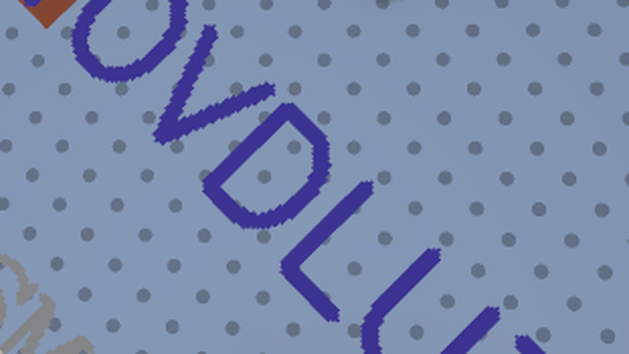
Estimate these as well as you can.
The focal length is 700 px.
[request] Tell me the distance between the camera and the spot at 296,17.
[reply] 0.156 m, roughly.
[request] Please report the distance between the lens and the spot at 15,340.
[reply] 0.152 m or so.
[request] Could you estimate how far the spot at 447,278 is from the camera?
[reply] Depth: 0.153 m.
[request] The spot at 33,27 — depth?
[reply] Looks like 0.156 m.
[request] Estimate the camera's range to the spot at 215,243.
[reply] I'd say 0.153 m.
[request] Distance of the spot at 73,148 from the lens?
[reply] Close to 0.154 m.
